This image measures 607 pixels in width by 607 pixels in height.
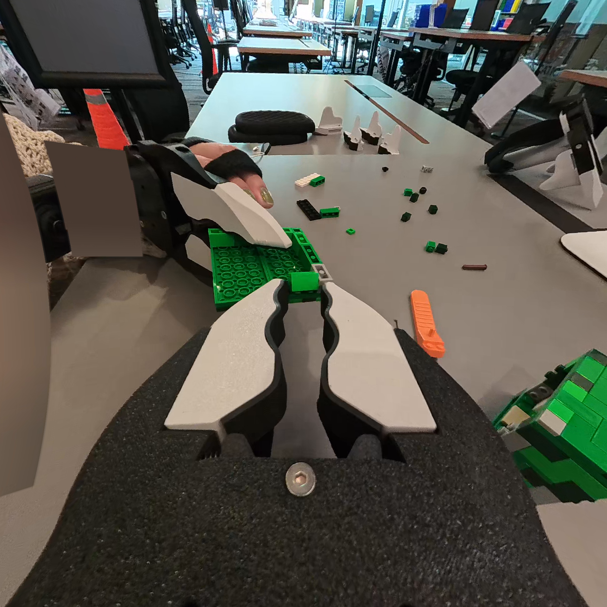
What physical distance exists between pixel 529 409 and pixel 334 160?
0.45 m

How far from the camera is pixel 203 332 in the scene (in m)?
0.09

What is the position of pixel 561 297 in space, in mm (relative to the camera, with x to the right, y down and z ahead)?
(253, -6, 250)

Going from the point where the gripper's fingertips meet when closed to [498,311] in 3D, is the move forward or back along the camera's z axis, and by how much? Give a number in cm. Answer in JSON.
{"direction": "forward", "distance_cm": 9.2}

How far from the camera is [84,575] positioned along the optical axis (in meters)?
0.04

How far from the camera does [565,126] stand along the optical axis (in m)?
0.35

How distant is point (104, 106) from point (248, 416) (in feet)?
8.54

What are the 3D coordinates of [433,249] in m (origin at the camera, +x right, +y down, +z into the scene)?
(0.147, -0.061, 0.288)

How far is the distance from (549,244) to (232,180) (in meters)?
0.37

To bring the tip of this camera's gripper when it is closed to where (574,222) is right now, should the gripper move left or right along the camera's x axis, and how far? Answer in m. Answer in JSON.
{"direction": "right", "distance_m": 0.367}

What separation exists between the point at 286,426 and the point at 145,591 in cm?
13.4

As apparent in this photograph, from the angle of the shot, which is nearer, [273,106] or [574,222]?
[574,222]

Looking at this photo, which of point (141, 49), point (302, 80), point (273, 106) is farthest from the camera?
point (302, 80)

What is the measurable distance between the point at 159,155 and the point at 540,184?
1.845ft

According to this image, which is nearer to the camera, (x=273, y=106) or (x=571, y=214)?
(x=571, y=214)

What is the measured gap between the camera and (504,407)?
0.574ft

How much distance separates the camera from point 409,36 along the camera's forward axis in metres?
3.06

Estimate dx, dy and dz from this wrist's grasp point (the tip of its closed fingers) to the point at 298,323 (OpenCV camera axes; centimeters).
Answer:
(-0.5, 2.7, 7.7)

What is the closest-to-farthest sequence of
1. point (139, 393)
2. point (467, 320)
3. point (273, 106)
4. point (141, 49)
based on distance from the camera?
point (139, 393), point (467, 320), point (141, 49), point (273, 106)

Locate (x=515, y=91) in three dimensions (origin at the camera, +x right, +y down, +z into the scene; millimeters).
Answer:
(1954, -1951, 2348)

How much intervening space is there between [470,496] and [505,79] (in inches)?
142.53

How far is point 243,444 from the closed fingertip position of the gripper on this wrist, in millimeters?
96

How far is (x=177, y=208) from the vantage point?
7.60 inches

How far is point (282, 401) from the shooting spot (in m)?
0.08

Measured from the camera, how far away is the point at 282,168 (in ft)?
1.42

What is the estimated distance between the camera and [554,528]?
0.14m
